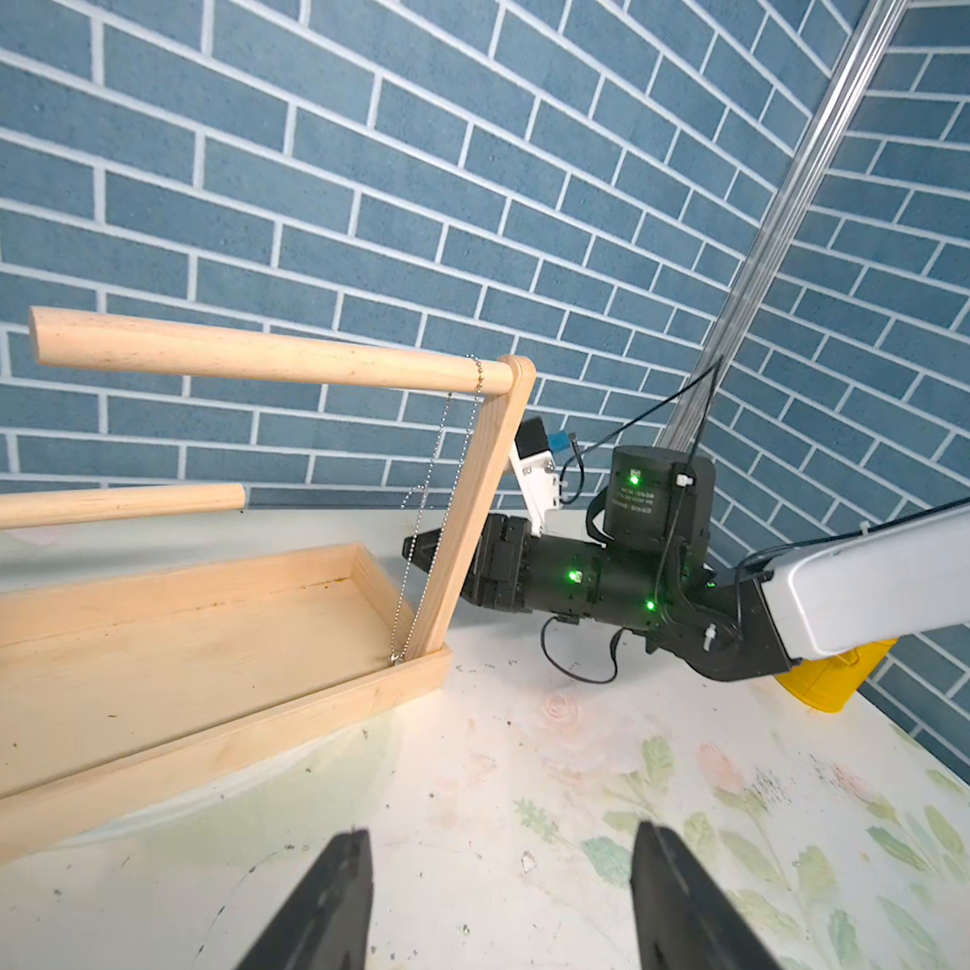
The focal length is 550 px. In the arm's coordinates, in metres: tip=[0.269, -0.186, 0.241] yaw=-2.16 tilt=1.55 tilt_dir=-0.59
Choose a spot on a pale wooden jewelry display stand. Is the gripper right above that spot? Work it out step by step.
Pale wooden jewelry display stand: at (159, 663)
Where the gripper would land: below the picture
Gap right in the picture ≈ -0.164 m
Gap up in the picture ≈ 0.227 m
Picture right, in the arm's axes = (cos(yaw), sin(yaw)) = (cos(-2.16), sin(-2.16)) = (-0.556, -0.831)
Picture up, in the arm's axes = (-sin(yaw), cos(yaw)) = (0.831, -0.556)
Move = gap right * picture right + gap up * picture up = -0.164 * (-0.556, -0.831) + 0.227 * (0.831, -0.556) = (0.280, 0.010) m
Goal = tip + move = (0.269, -0.186) + (0.280, 0.010) = (0.549, -0.176) m
Distance to move = sqrt(0.280^2 + 0.010^2) = 0.280 m
Lined up (within 0.02 m)? 0.280 >= 0.02, so no
